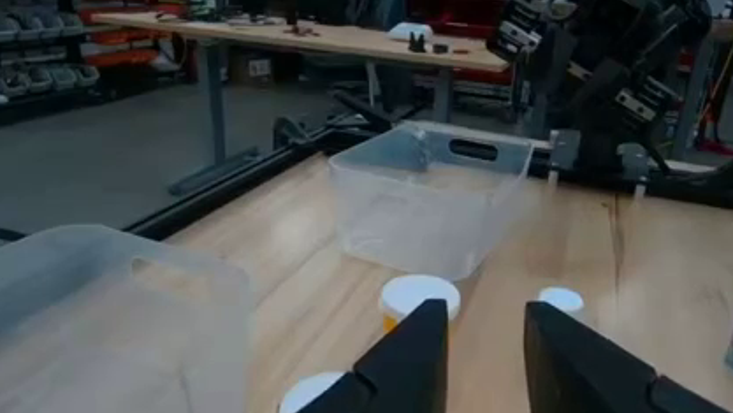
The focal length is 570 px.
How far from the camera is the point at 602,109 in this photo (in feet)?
1.745

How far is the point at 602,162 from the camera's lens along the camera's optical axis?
2.295 ft

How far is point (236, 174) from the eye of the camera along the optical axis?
646mm

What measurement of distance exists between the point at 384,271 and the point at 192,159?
9.866 feet

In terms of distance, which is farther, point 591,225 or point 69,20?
point 69,20

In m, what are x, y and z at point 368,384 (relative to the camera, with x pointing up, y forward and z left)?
(-0.022, 0.071, 0.000)

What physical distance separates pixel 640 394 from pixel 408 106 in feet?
12.584

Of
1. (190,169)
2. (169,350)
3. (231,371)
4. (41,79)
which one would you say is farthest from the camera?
(41,79)

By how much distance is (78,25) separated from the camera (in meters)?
4.154

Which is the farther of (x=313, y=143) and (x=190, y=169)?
(x=190, y=169)

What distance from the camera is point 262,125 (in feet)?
12.582

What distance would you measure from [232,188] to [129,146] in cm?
314.3

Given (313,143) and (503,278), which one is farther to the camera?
(313,143)

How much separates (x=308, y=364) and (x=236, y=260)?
0.506 feet

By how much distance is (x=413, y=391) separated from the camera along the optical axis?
0.069 metres

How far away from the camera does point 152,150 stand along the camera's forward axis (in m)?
3.455

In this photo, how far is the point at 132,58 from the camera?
4.566 metres

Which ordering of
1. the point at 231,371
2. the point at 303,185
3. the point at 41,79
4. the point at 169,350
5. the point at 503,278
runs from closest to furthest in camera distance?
1. the point at 231,371
2. the point at 169,350
3. the point at 503,278
4. the point at 303,185
5. the point at 41,79

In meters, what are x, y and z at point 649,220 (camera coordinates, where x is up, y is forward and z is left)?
(-0.015, 0.597, -0.314)

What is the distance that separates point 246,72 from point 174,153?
1.676 meters

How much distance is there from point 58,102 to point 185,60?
1.109 metres

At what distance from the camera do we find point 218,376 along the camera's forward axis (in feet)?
1.082

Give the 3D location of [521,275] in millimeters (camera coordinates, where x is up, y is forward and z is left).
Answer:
(-59, 478, -134)
